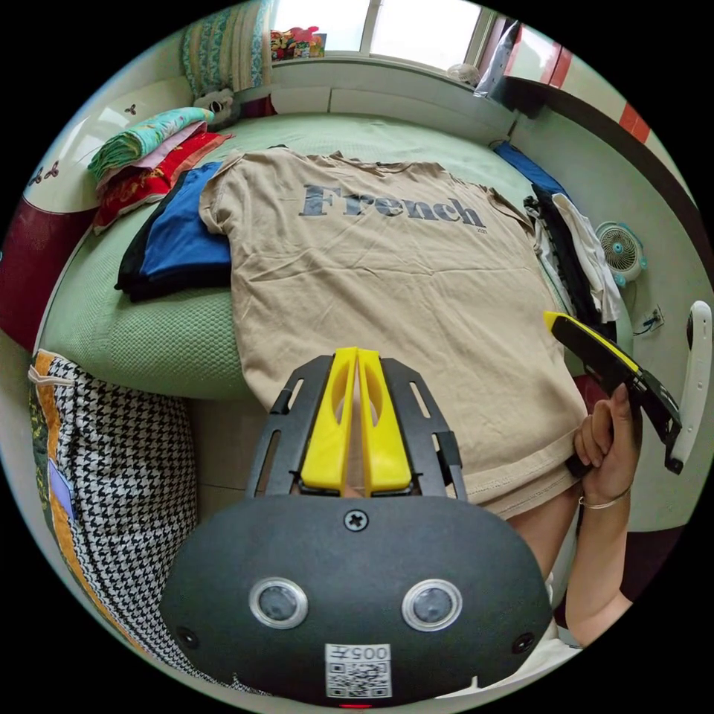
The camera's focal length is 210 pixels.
Question: Where along the depth axis is the point at x=362, y=238, counting from the camera? In centimetres, please. Roughly is fine. Leave out the unit.
Answer: 24

Question: 40cm — is the point at x=381, y=256 closer than that to the camera? True or false?
Answer: True

Question: What's the camera's distance to the point at x=407, y=444? In centimetres, please. Roughly is fine. Leave out the unit.
Answer: 7

Question: What's the camera depth reading for the point at x=458, y=333? In centimetres, please. Roughly is fine. Leave out the unit.
Answer: 22

Question: please estimate depth for the point at x=192, y=373
In centimetres, please. Roughly is fine. Leave out the unit.
Answer: 19

Question: which one closer to camera, the point at x=232, y=516 or the point at x=213, y=495?
Answer: point at x=232, y=516

